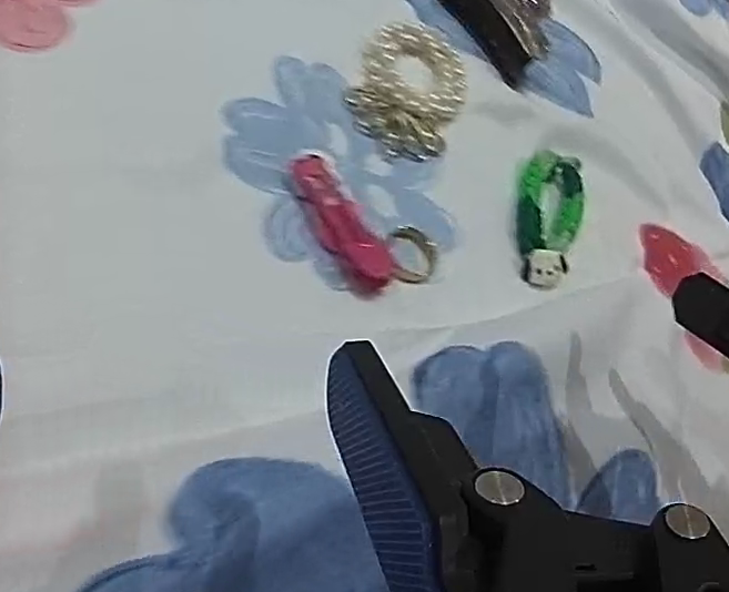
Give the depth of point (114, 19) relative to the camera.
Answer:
25.0 cm.
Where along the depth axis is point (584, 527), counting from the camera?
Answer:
8.1 cm.
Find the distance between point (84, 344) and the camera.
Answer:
19.1 cm.
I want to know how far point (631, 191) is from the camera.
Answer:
40.9 cm.
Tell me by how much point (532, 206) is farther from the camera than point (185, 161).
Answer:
8.9 cm.
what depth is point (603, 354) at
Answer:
30.9 cm.
